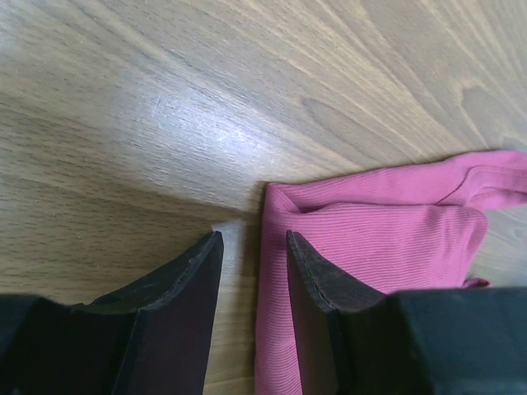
the red rib cloth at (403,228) side-to-side offset from the gripper axis (cm): right by 10
the red rib cloth ahead of fingertips along the gripper's pointing direction (cm): 5
